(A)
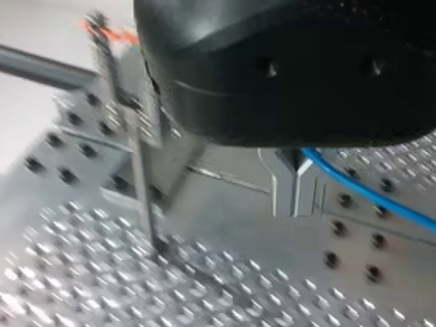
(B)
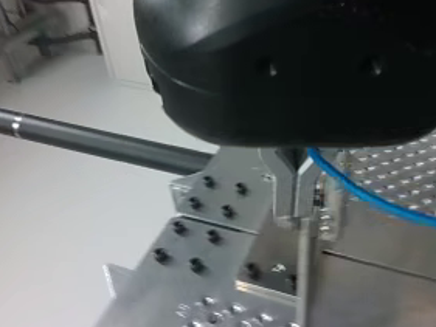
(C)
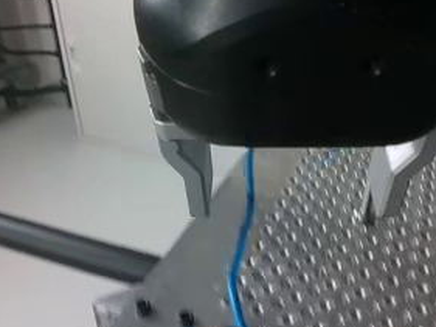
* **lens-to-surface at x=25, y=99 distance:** 2.1 meters.
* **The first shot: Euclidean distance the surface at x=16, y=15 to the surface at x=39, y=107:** 0.6 meters.
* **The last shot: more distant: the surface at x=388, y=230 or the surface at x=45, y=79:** The surface at x=45, y=79.
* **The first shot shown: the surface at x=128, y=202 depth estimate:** 0.4 meters.
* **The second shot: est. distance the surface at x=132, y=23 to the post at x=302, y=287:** 1.7 meters.
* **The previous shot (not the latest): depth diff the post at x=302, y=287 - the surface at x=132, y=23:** -1.5 meters.
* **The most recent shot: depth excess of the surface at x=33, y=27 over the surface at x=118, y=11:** 0.4 meters.
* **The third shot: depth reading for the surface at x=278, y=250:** 0.4 meters.
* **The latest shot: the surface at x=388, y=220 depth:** 0.4 meters.
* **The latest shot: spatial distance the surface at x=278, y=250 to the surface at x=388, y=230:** 0.1 meters.
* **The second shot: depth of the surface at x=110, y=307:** 0.3 meters.
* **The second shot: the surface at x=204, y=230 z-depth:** 0.4 meters.
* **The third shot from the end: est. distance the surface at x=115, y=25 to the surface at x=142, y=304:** 1.7 meters.
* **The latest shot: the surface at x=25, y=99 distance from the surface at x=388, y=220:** 2.0 meters.
